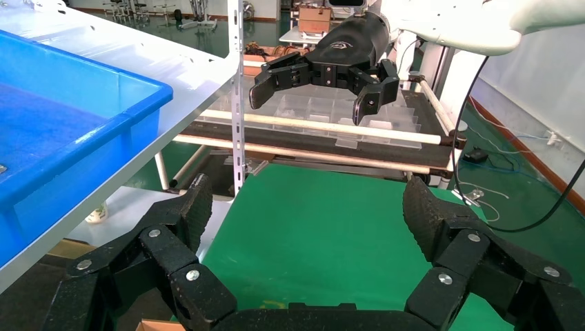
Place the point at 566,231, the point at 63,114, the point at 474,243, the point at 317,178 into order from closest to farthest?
the point at 474,243, the point at 63,114, the point at 317,178, the point at 566,231

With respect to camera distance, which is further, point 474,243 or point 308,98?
point 308,98

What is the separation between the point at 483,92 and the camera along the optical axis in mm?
3122

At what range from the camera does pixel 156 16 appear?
17.596 ft

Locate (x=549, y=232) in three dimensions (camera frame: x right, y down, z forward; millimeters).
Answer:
(1567, 389, 1819)

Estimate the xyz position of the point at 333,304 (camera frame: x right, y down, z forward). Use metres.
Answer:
(0.066, 0.221, 0.487)

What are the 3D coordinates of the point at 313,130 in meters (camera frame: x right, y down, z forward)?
(0.070, -0.133, 1.038)

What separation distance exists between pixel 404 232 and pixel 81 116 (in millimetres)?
598

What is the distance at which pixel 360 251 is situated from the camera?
583 mm

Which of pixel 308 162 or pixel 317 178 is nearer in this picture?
pixel 317 178

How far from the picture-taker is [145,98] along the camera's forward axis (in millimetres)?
321

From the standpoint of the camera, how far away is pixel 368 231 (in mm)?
628

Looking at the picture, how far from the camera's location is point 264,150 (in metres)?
1.01

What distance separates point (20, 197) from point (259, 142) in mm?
826

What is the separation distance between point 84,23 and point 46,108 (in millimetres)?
338

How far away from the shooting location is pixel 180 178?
1343 millimetres

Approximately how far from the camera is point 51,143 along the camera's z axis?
31.2cm

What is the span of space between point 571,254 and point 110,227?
2.26 m

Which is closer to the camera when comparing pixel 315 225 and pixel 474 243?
pixel 474 243

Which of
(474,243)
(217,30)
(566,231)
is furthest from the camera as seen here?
(217,30)

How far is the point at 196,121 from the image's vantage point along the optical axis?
3.564 ft

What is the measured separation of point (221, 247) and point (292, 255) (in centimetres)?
13.6

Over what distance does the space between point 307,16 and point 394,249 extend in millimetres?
2602
